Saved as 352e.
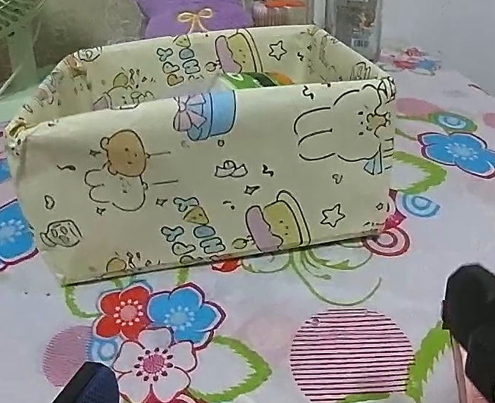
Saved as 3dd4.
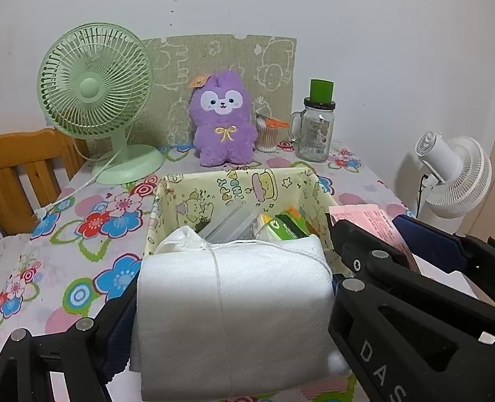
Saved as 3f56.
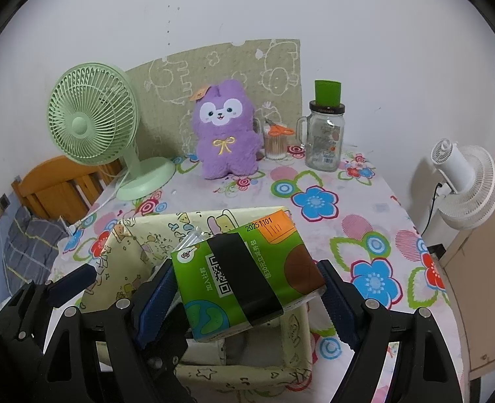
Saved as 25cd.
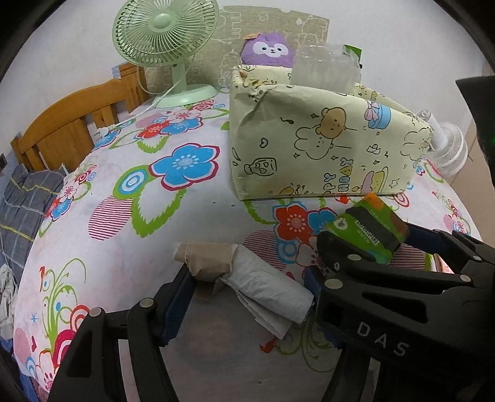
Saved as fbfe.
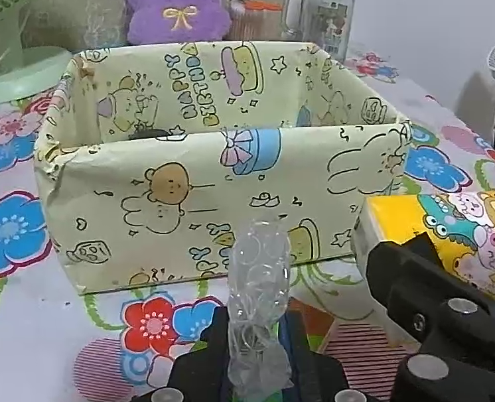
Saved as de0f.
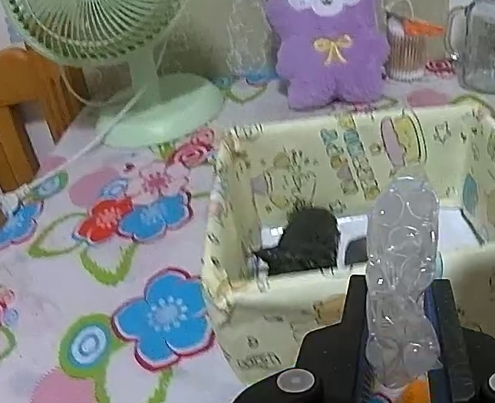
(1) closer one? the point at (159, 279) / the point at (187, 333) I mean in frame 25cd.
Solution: the point at (187, 333)
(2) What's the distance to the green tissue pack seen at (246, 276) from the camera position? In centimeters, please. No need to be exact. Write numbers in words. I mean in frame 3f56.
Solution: ten centimetres
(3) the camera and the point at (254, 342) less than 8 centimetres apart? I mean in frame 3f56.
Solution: no
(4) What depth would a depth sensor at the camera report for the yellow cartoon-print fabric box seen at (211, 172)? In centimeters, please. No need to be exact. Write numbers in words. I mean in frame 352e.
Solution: twenty-one centimetres
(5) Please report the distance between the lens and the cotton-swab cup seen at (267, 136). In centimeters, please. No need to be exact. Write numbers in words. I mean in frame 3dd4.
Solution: fifty-nine centimetres
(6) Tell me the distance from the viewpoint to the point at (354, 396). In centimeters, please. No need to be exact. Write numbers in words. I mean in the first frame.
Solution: eighteen centimetres
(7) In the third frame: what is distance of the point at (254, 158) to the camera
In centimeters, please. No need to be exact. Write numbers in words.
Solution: forty-two centimetres
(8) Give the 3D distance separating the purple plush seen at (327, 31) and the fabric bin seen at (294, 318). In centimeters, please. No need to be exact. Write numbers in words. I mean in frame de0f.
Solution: thirty-nine centimetres
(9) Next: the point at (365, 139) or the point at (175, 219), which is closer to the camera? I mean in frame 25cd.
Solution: the point at (365, 139)
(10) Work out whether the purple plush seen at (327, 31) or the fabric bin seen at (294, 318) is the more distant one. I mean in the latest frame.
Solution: the purple plush
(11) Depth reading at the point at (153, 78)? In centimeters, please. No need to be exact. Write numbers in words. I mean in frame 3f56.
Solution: forty centimetres
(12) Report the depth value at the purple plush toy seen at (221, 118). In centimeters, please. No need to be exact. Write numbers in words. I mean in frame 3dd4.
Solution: fifty-one centimetres
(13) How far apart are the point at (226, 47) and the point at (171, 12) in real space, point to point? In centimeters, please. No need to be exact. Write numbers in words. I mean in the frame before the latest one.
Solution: twenty-three centimetres
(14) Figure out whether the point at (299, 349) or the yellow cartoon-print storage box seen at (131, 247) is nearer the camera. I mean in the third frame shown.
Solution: the point at (299, 349)
